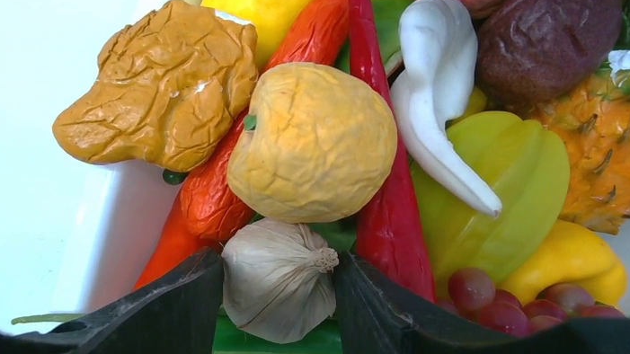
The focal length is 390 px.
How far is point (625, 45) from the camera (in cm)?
19.4
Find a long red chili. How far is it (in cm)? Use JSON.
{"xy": [391, 246], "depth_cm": 15.3}
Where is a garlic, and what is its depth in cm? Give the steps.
Location: (279, 259)
Edges: (225, 277), (331, 284)
Size in pixels = √((331 − 225)² + (284 − 277)²) = 106 px
True size ≈ 3.8 cm
Distance from the camera = focal length × true size ÷ size in pixels = 390 × 3.8 ÷ 106 = 14.0 cm
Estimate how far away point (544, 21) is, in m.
0.170
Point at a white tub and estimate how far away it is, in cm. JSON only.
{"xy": [33, 225], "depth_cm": 32.0}
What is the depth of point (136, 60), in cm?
14.9
